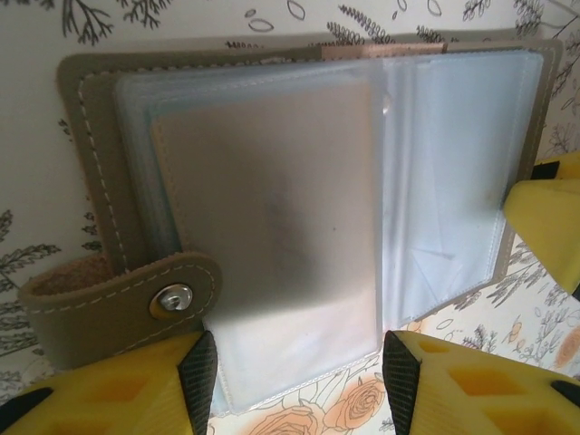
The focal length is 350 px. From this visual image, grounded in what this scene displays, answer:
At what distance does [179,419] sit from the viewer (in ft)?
0.22

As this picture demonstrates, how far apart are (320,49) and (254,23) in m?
0.02

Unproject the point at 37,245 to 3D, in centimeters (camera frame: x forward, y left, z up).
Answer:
(7.4, 5.4, -0.6)

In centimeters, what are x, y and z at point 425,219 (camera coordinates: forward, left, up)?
(12.1, -4.5, -0.1)

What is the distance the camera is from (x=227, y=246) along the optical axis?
8.5 centimetres

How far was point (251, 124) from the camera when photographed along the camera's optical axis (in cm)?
7.9

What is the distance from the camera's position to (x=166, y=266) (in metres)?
0.08

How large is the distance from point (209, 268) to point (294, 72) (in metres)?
0.05

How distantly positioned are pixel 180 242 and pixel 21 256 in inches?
1.28

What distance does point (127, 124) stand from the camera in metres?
0.07

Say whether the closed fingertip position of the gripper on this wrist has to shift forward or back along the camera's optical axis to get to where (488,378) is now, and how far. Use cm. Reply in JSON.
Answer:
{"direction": "back", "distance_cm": 2.5}

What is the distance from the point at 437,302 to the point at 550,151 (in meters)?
0.09

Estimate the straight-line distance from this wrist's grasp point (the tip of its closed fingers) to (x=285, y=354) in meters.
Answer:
0.02

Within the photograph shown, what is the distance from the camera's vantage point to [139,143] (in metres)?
0.07

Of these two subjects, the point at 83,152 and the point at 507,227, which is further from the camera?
the point at 507,227

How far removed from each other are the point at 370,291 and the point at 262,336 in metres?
0.04

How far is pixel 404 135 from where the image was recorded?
104 mm

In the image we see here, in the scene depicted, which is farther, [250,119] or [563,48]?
[563,48]

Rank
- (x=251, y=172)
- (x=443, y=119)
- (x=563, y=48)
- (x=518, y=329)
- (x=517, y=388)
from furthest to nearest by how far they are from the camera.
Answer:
1. (x=518, y=329)
2. (x=563, y=48)
3. (x=443, y=119)
4. (x=251, y=172)
5. (x=517, y=388)

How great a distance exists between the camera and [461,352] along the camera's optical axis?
7.5 cm

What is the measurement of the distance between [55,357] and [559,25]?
0.20 m

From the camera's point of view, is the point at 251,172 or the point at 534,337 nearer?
the point at 251,172

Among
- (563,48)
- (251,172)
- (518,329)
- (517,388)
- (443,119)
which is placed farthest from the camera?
(518,329)

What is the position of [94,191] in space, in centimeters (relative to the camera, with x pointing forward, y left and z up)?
(7.5, 4.3, 0.6)

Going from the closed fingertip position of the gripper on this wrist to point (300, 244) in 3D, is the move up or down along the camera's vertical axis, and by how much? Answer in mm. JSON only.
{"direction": "up", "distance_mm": 27}

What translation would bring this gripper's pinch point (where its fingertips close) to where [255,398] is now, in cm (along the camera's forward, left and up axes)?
(1.6, 1.4, -2.2)

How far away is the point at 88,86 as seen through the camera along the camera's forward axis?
6.9 cm
